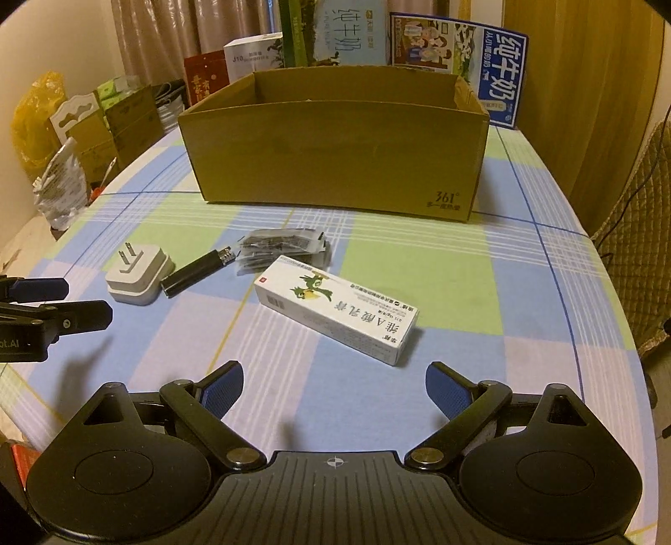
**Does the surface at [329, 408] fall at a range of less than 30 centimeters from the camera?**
Yes

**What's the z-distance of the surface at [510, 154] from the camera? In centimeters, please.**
Looks like 45.4 centimeters.

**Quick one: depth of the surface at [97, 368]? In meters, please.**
Looks like 0.224 meters.

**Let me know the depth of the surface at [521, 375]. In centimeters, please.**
Depth: 20.7 centimeters.

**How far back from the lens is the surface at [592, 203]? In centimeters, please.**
Roughly 69.2 centimeters from the viewpoint.

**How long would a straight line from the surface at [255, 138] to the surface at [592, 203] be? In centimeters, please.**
Somewhere around 96.7 centimeters.

